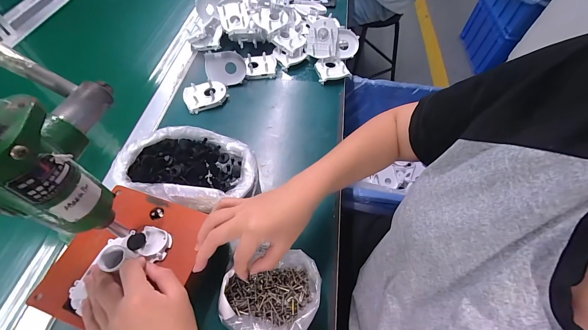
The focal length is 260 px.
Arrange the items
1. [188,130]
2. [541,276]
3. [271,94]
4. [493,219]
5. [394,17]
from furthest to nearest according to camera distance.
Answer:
1. [394,17]
2. [271,94]
3. [188,130]
4. [493,219]
5. [541,276]

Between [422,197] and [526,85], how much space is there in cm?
13.4

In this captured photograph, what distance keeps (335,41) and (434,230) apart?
1.487ft

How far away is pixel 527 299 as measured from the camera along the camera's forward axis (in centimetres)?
19.4

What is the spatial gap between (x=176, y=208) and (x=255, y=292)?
0.14m

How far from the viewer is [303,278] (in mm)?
324

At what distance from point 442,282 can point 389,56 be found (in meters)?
1.59

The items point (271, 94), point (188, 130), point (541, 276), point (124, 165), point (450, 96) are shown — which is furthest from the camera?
point (271, 94)

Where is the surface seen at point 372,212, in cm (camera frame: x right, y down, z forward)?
(18.1, 11.0, 61.1)

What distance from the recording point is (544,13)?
1094mm

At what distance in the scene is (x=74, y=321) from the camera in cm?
26.9

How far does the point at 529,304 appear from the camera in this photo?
193 mm

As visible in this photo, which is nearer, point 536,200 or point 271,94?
point 536,200

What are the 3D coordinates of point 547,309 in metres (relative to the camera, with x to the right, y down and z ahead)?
(0.176, 0.101, 0.184)

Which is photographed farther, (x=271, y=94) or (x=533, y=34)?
(x=533, y=34)

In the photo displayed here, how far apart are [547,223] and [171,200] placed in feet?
1.29

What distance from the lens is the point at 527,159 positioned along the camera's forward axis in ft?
0.69

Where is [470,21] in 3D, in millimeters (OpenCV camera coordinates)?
(1009, -823, 1516)

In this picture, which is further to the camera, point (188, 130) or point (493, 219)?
point (188, 130)

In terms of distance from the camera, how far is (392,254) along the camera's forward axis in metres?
0.32

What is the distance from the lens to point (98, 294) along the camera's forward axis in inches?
10.06

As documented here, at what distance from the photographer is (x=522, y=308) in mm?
194

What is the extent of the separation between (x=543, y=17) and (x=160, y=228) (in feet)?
5.25
